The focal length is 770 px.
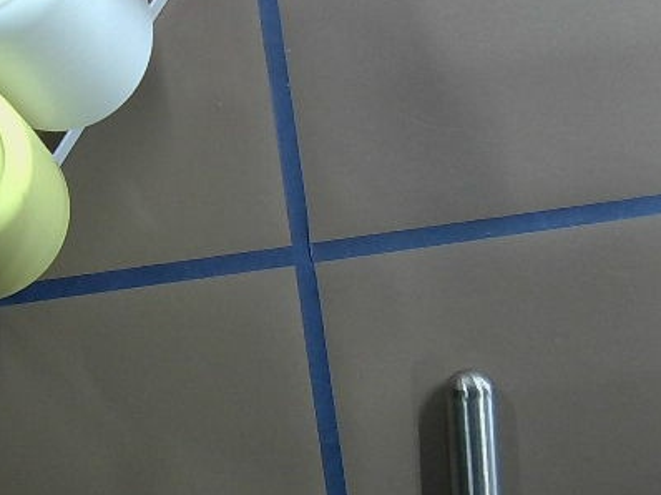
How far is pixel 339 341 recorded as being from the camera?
0.381 m

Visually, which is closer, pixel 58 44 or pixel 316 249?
pixel 58 44

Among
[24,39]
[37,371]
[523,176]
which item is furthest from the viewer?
[523,176]

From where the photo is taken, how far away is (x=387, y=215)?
386mm

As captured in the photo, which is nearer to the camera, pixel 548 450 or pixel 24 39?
pixel 24 39

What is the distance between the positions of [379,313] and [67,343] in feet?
0.506

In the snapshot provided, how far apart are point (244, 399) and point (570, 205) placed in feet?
0.617

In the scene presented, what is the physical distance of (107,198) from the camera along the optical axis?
375 mm

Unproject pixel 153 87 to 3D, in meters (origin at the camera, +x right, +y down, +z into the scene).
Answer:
(-0.087, -0.079, 0.379)

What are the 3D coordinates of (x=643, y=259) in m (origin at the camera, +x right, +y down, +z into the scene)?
(0.155, 0.006, 0.396)

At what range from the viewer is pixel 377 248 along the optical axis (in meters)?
0.386

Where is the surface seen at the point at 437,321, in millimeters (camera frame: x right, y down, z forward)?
(53, 37, 386)

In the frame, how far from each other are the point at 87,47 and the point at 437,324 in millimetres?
215

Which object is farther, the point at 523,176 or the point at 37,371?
the point at 523,176

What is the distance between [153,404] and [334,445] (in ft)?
0.300

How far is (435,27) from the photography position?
0.393m

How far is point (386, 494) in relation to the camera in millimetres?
379

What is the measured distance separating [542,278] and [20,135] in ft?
0.858

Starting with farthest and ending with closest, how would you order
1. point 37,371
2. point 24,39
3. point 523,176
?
point 523,176 → point 37,371 → point 24,39

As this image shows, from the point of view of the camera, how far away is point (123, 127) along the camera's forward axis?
377 mm

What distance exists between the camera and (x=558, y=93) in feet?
1.300

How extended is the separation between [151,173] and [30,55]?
14.0 cm

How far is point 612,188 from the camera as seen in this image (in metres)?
0.396
